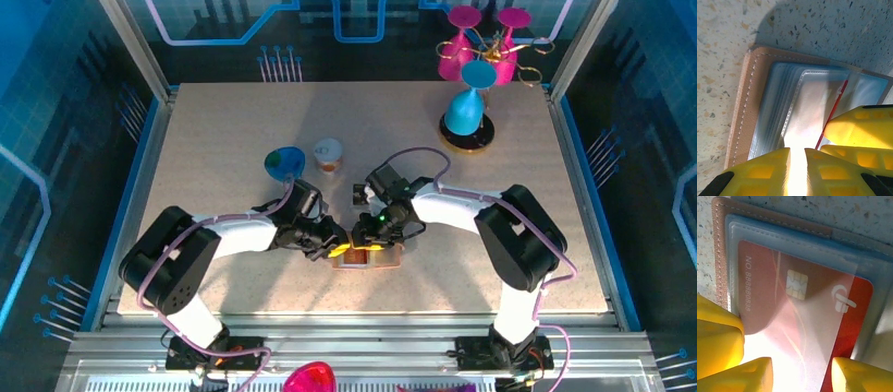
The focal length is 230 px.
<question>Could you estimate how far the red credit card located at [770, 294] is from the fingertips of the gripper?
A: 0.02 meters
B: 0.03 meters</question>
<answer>B</answer>
